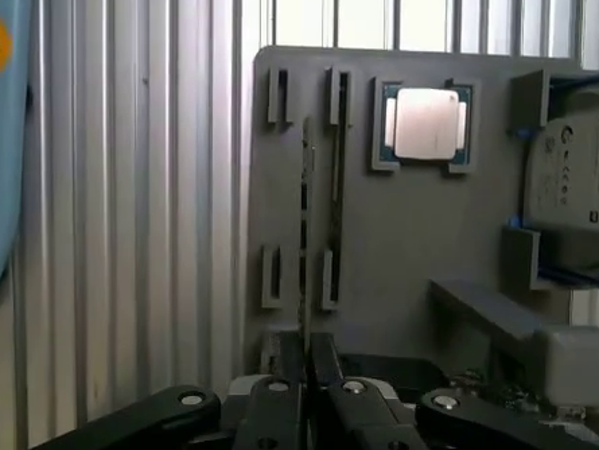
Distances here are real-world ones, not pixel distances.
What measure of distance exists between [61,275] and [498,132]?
293mm

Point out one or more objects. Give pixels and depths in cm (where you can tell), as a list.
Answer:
- ram [304, 206]
- grey holder [407, 260]: 34.4 cm

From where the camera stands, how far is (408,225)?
1.122ft

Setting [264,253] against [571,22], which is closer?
[264,253]

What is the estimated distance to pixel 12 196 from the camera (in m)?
0.288

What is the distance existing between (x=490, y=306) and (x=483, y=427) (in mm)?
197

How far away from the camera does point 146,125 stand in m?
0.332

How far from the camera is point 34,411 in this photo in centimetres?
33.7

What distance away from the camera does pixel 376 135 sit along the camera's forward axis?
323 millimetres

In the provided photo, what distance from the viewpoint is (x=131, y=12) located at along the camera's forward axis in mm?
321

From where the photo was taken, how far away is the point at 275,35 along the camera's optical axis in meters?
0.331

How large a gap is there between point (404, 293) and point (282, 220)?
0.299 ft

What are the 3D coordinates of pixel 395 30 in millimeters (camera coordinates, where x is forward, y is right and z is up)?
(339, 61, 125)

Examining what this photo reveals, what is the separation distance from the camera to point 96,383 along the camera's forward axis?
340 millimetres

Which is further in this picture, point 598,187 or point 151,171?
point 151,171

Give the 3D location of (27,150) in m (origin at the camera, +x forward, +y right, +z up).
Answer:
(0.323, -0.174, 0.048)

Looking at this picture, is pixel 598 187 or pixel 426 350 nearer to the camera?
pixel 598 187

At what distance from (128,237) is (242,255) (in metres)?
0.074
